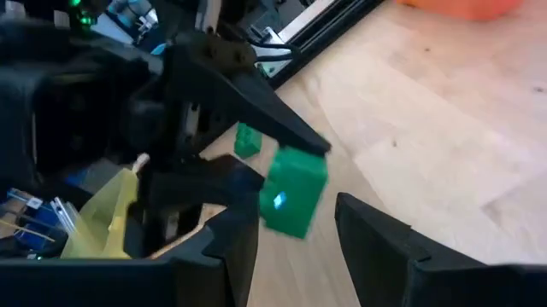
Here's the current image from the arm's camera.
Relative to the jaws and in their own frame, the green block at (295, 182) is 2 millimetres to the left, 6 millimetres up and 4 millimetres forward.
